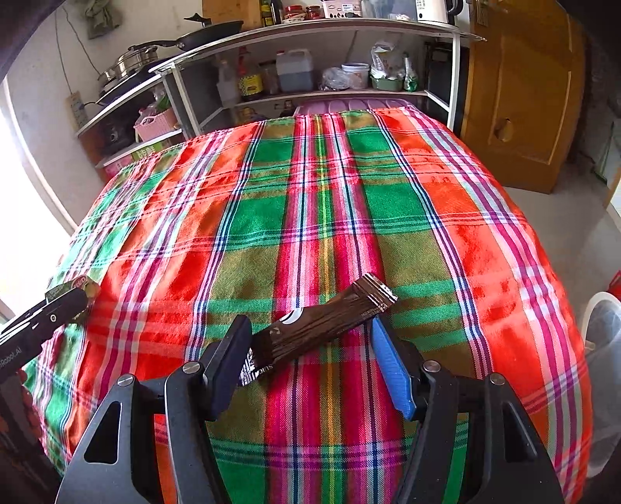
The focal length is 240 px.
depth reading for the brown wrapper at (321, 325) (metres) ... 0.119
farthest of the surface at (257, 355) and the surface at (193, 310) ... surface at (193, 310)
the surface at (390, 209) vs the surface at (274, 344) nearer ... surface at (274, 344)
